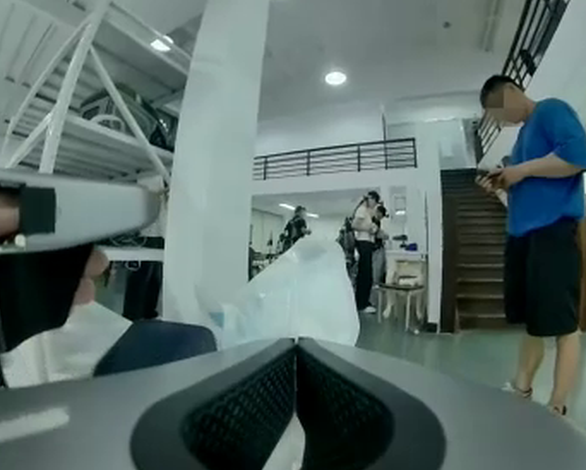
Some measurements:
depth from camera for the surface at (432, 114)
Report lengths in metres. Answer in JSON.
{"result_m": 5.52}
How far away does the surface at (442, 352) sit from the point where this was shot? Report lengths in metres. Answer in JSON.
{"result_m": 1.70}
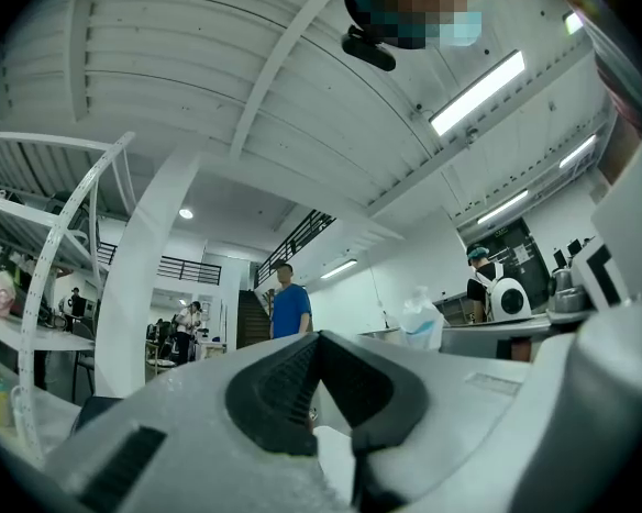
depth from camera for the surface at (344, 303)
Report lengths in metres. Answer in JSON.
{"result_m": 4.15}
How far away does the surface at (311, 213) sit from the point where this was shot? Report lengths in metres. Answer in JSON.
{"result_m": 4.04}
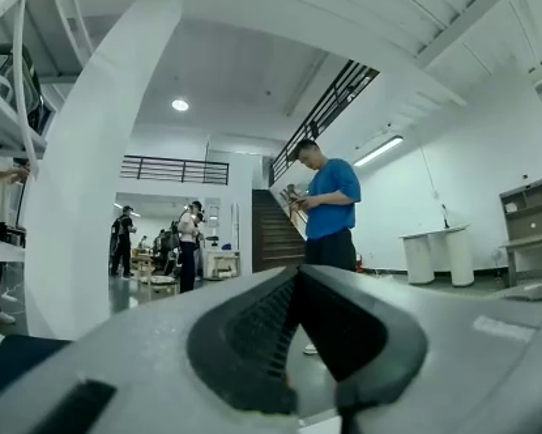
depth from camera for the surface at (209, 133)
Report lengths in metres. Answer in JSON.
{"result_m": 6.28}
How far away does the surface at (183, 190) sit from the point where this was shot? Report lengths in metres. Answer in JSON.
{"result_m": 5.68}
